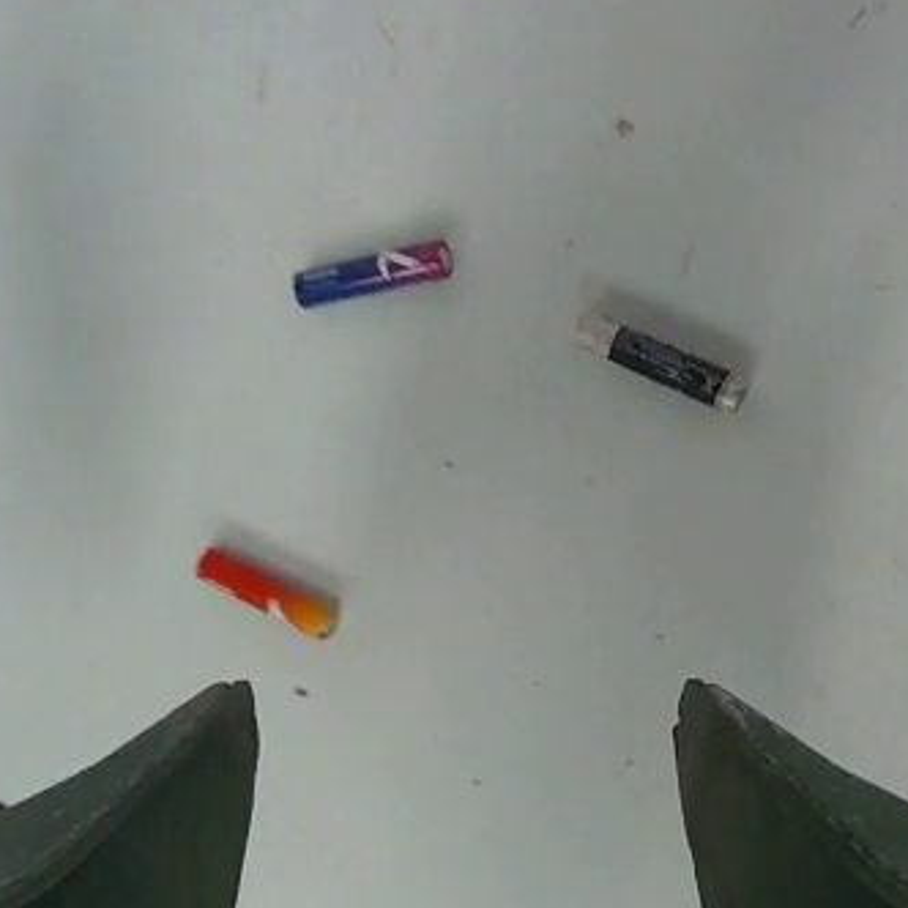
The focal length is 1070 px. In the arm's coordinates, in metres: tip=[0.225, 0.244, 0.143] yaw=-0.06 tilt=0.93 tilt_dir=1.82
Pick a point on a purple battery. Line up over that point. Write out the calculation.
Purple battery: pixel (425, 263)
Spot straight below the gripper: (660, 647)
Offset right in the picture ≈ -0.057 m
Offset up in the picture ≈ 0.098 m
Picture right, in the arm's axes = (cos(yaw), sin(yaw)) = (cos(-0.06), sin(-0.06)) = (0.998, -0.060)
Picture up, in the arm's axes = (-sin(yaw), cos(yaw)) = (0.060, 0.998)
Move = offset right × picture right + offset up × picture up = -0.057 × (0.998, -0.060) + 0.098 × (0.060, 0.998) = (-0.051, 0.101) m
Goal = tip + move = (0.225, 0.244) + (-0.051, 0.101) = (0.174, 0.345) m
Distance to move = √((-0.051)² + 0.101²) = 0.113 m
Lined up before the move (within 0.02 m)? 0.113 ≥ 0.02, so no
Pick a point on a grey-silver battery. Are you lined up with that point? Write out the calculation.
Grey-silver battery: pixel (633, 348)
Spot straight below the gripper: (660, 647)
Offset right in the picture ≈ -0.004 m
Offset up in the picture ≈ 0.072 m
Picture right, in the arm's axes = (cos(yaw), sin(yaw)) = (cos(-0.06), sin(-0.06)) = (0.998, -0.060)
Picture up, in the arm's axes = (-sin(yaw), cos(yaw)) = (0.060, 0.998)
Move = offset right × picture right + offset up × picture up = -0.004 × (0.998, -0.060) + 0.072 × (0.060, 0.998) = (0.000, 0.072) m
Goal = tip + move = (0.225, 0.244) + (0.000, 0.072) = (0.225, 0.316) m
Distance to move = √(0.000² + 0.072²) = 0.072 m
Lined up (within 0.02 m)? 0.072 ≥ 0.02, so no
